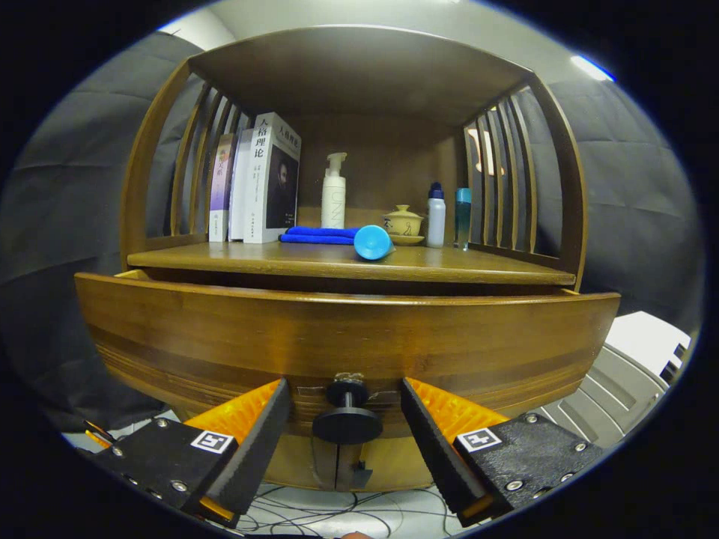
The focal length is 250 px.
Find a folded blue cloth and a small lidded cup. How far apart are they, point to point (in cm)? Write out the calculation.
Folded blue cloth: pixel (317, 232), depth ≈ 38.6 cm
Small lidded cup: pixel (403, 222), depth ≈ 40.6 cm
Offset across the image ≈ 14.7 cm
Depth offset = 40.6 − 38.6 = 2.0 cm
Straight-line distance = √(offset across the image² + depth offset²) = √(14.7² + 2.0²) = 14.8 cm
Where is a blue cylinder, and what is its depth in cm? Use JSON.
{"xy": [372, 242], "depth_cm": 20.2}
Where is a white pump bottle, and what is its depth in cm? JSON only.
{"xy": [333, 193], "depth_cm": 41.6}
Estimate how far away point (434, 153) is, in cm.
48.4
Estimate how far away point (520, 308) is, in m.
0.127
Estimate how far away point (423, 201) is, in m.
0.515
